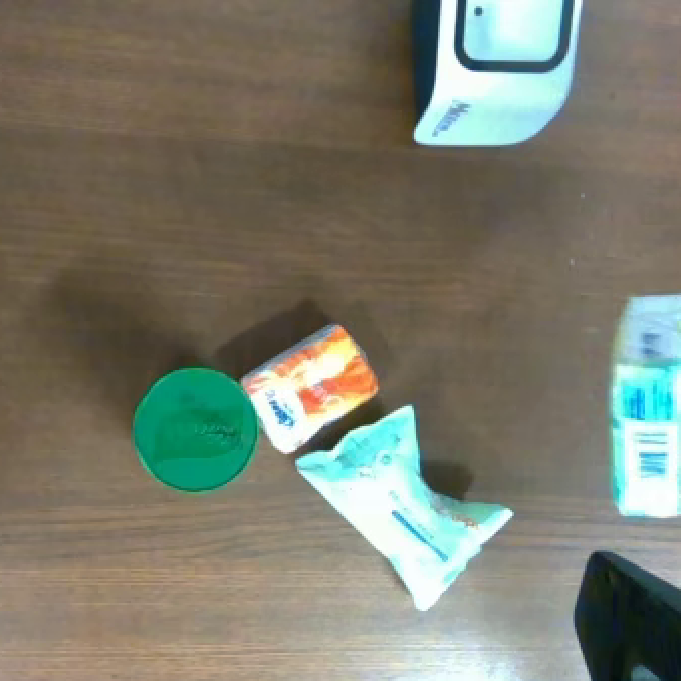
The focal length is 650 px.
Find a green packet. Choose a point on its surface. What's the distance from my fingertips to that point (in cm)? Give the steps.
Where the fingertips would meet: at (256, 594), depth ≈ 9.5 cm
Green packet: at (663, 354), depth ≈ 23.0 cm
Forward = object depth - fingertip depth = 23.0 - 9.5 = 13.5 cm
Right of the fingertips ≈ 14.3 cm
Down from the fingertips ≈ -3.7 cm
Distance = √(forward² + right² + down²) = √(13.5² + 14.3² + (-3.7)²) = 20.0 cm
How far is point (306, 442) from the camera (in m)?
0.433
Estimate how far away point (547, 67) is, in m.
0.395
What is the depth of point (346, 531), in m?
0.434
